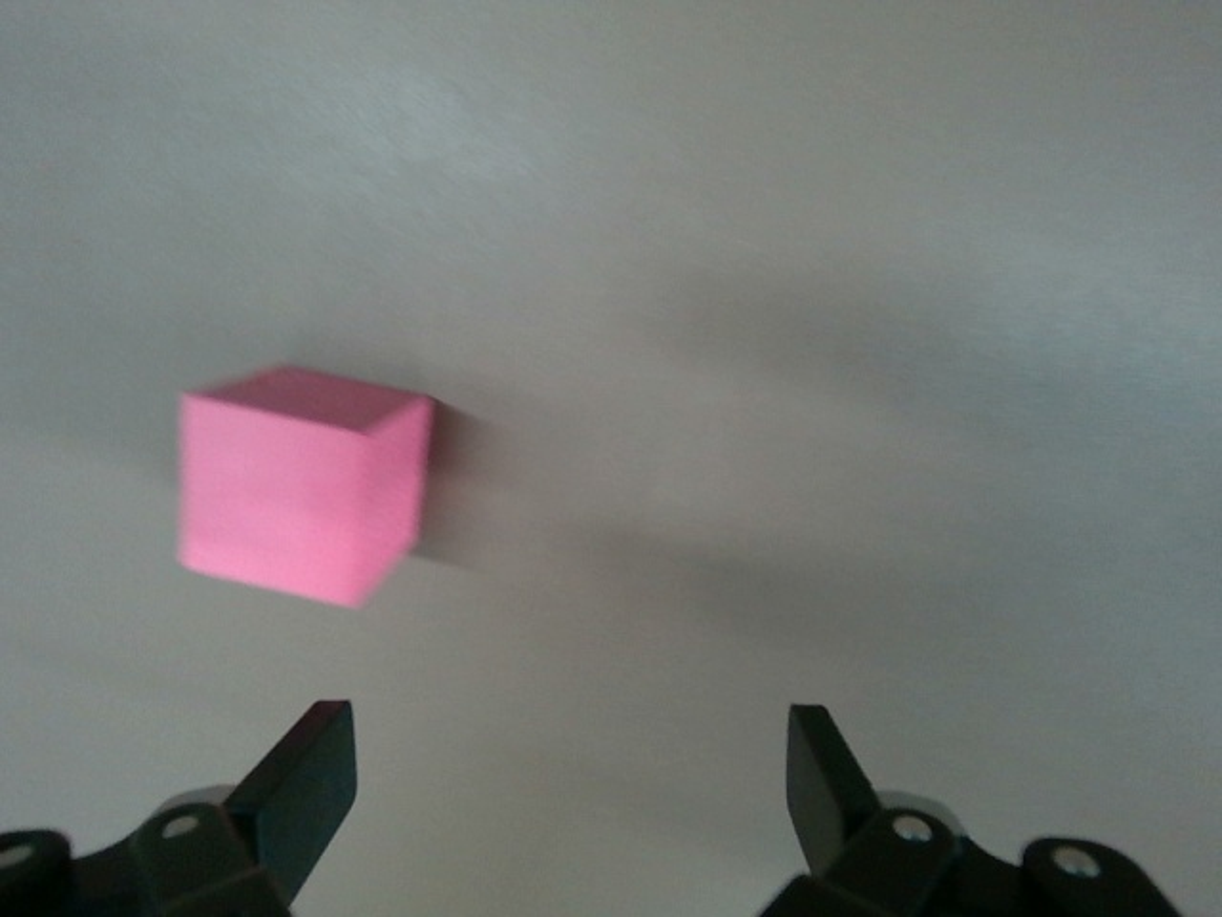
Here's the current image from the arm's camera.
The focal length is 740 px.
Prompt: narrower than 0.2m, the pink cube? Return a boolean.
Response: True

